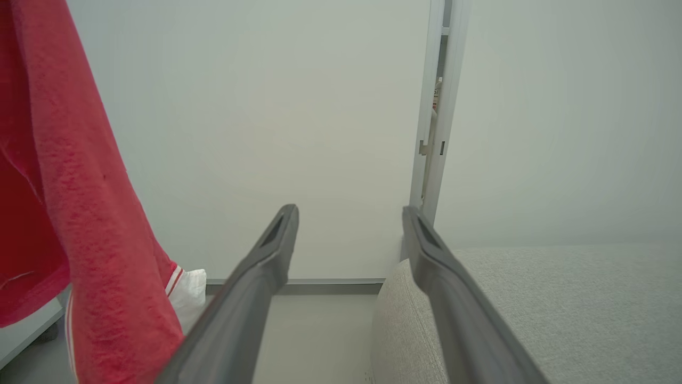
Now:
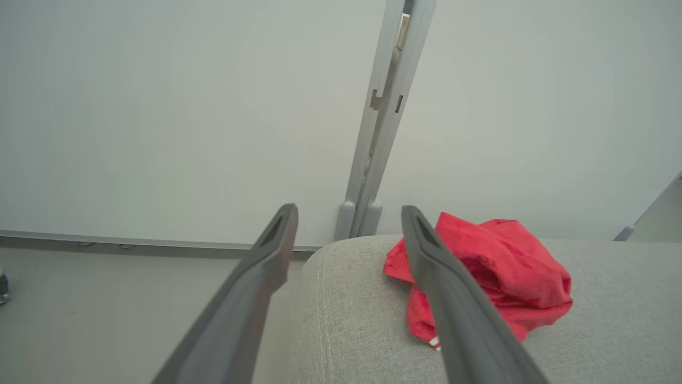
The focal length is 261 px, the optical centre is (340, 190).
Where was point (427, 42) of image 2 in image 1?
[457, 100]
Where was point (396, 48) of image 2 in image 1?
[434, 108]
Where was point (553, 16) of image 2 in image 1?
[557, 63]
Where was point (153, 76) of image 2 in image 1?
[262, 152]
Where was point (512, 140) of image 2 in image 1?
[550, 164]
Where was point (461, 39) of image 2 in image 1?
[484, 93]
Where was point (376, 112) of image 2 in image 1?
[424, 156]
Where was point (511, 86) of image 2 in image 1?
[535, 120]
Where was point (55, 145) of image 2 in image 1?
[191, 208]
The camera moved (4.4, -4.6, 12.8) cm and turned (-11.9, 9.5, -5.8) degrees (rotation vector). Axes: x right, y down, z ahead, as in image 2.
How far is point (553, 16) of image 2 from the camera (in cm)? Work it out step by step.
Match in image 1: (557, 63)
Lens distortion: too large to triangulate
Estimated depth ≈ 43.9 cm
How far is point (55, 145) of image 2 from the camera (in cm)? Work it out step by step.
Match in image 1: (191, 208)
Lens distortion: too large to triangulate
Estimated depth ≈ 46.1 cm
